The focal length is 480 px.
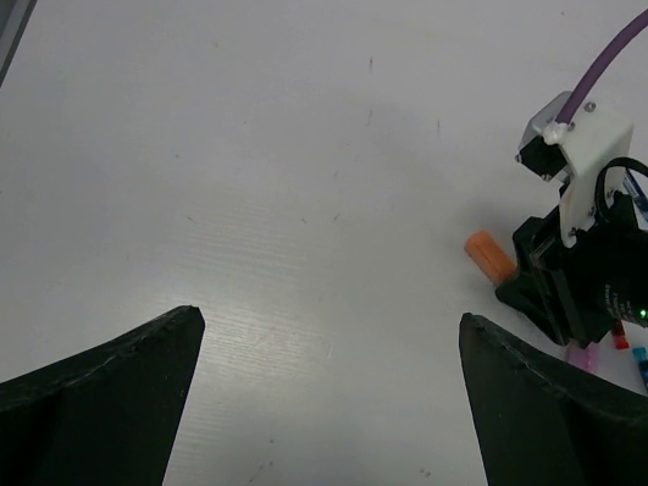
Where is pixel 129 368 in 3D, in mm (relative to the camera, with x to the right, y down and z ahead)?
(-42, 27, 103)

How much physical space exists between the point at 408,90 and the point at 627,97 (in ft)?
0.758

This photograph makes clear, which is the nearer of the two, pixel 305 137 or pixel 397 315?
pixel 397 315

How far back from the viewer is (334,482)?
33.8 cm

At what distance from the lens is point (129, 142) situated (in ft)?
1.317

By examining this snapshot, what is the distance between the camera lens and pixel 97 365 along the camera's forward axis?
95 millimetres

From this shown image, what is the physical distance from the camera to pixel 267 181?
0.404m

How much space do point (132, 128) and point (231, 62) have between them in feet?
0.341

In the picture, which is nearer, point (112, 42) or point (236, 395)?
point (236, 395)

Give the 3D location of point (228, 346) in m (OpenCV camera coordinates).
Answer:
(-0.071, 0.078, 0.360)

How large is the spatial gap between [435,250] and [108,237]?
261 millimetres

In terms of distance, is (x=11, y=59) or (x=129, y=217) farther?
(x=11, y=59)

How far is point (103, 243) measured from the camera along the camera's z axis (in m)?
0.374

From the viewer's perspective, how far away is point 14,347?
344mm

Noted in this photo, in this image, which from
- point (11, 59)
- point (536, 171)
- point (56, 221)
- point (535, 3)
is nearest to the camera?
point (536, 171)

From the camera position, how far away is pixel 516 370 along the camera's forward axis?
0.096 m

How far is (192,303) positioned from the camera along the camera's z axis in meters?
0.367

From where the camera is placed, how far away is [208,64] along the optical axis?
16.99 inches

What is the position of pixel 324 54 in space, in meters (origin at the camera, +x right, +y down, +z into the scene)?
(0.000, -0.172, 0.447)

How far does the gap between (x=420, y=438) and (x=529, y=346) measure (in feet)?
0.907

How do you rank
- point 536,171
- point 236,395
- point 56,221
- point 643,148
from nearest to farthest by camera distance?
point 536,171, point 236,395, point 56,221, point 643,148

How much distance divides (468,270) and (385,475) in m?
0.176

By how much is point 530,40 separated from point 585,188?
28.8cm
